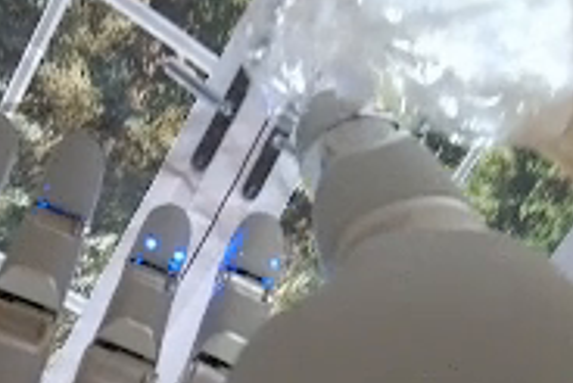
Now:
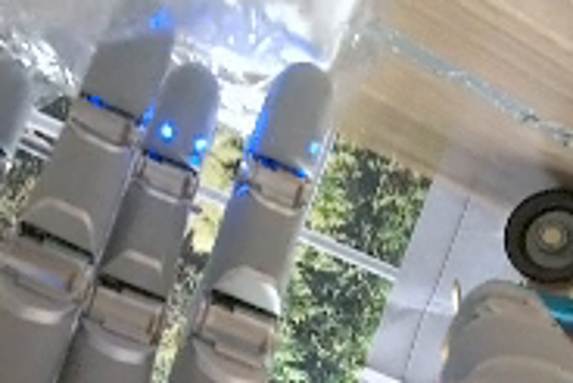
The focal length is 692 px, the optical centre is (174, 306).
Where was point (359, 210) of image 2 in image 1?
[504, 210]
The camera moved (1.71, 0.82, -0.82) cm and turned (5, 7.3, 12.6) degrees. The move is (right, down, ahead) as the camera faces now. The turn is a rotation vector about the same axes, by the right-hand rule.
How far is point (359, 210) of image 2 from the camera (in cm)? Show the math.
In image 1: (504, 210)
Lens distortion: small, but non-square pixels can throw off triangulation
Estimated depth ≈ 61.8 cm
